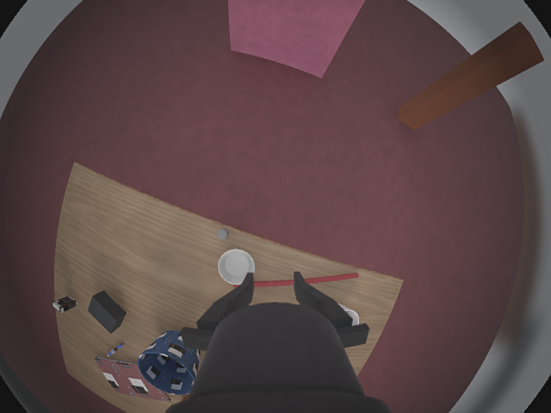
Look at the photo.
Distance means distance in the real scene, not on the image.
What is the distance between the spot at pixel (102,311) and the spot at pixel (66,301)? roughly 6.6 inches
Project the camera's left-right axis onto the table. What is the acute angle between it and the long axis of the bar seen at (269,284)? roughly 1 degree
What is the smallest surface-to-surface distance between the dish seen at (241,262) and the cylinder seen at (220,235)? roughly 0.9 inches
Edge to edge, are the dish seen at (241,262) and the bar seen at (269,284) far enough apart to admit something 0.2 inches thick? yes
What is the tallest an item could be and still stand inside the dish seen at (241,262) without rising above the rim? roughly 0.8 inches
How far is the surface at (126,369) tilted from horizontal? roughly 0 degrees
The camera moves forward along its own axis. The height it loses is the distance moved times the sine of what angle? roughly 82 degrees
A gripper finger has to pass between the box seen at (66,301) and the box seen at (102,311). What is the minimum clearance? roughly 3.7 inches
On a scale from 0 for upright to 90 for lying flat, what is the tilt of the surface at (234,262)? roughly 90 degrees
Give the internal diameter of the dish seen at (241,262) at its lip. roughly 2.4 inches
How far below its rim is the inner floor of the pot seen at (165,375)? roughly 3.9 inches
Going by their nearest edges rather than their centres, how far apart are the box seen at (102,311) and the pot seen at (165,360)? roughly 3.5 inches
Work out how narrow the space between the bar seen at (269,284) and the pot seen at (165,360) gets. roughly 6.4 inches
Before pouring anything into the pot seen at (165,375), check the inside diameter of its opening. roughly 4.4 inches
